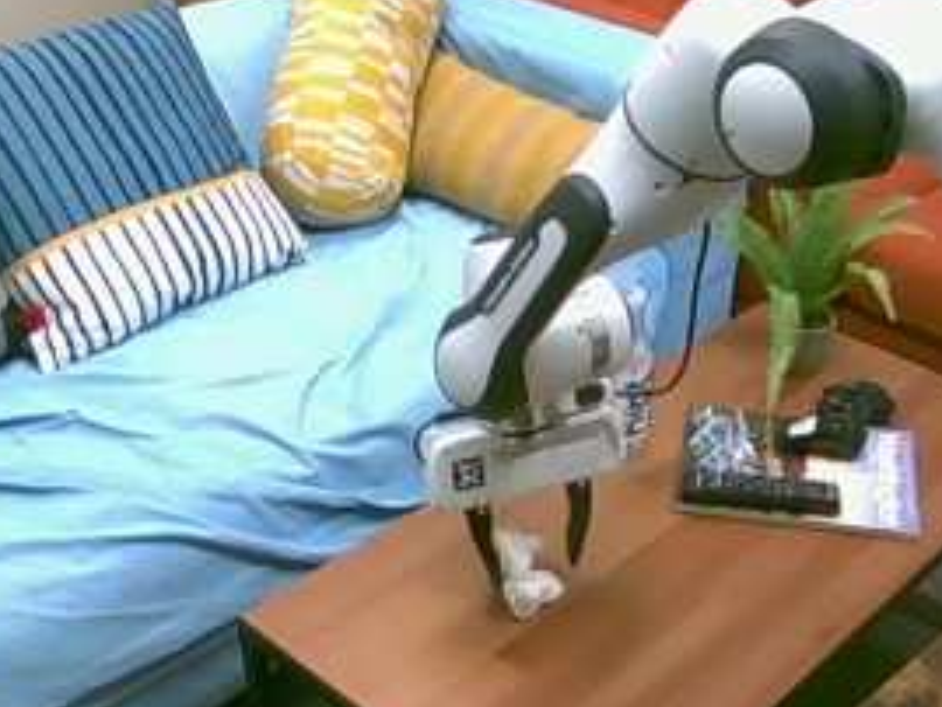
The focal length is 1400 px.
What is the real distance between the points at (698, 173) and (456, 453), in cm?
40.8
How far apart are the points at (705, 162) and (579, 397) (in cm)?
36.2
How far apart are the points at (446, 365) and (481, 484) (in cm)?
19.4
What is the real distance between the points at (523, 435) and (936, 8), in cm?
56.5
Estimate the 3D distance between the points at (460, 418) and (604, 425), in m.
0.14
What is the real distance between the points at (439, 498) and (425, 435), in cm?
6.1
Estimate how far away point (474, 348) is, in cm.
112.2
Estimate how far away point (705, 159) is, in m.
0.97
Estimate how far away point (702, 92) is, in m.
0.94
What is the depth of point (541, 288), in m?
1.06
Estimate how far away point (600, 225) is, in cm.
101.1
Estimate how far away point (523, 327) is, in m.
1.08
